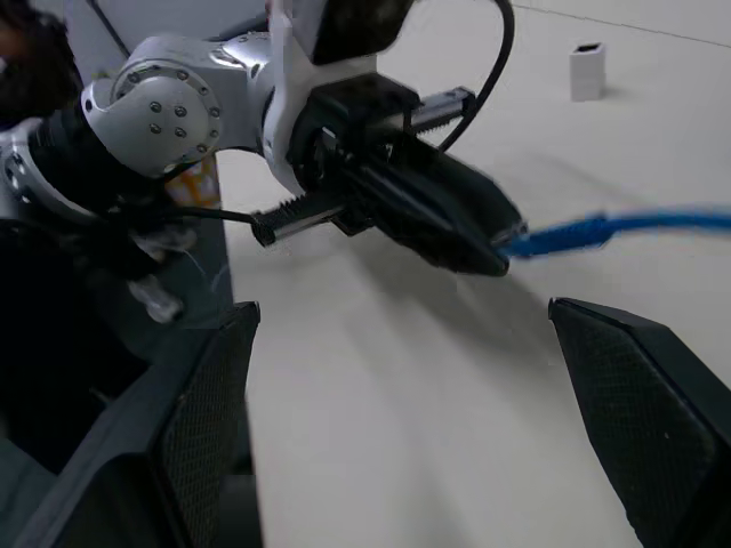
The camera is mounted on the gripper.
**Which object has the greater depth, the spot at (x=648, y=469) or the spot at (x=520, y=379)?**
the spot at (x=520, y=379)

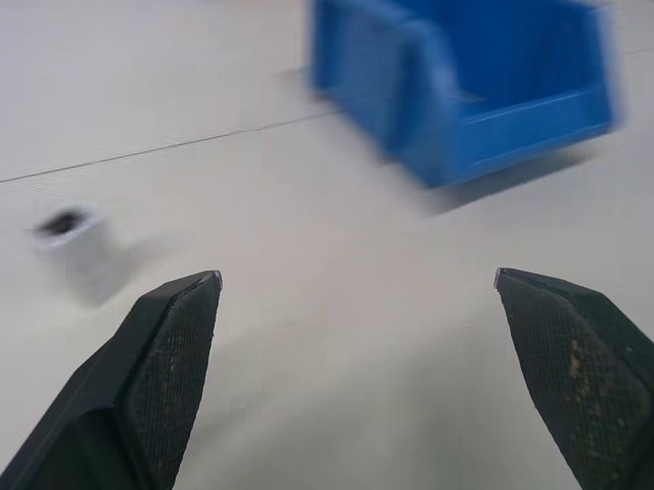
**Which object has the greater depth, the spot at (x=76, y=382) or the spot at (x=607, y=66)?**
the spot at (x=607, y=66)

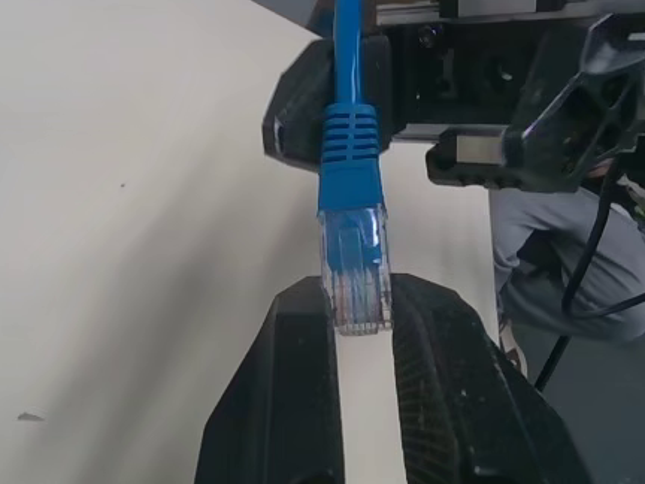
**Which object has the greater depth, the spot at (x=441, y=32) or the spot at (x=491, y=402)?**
the spot at (x=441, y=32)

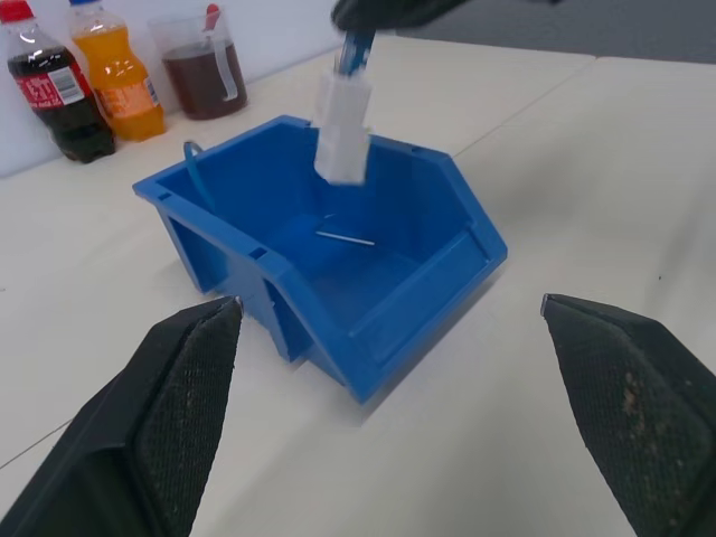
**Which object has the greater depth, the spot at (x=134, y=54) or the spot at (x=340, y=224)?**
the spot at (x=134, y=54)

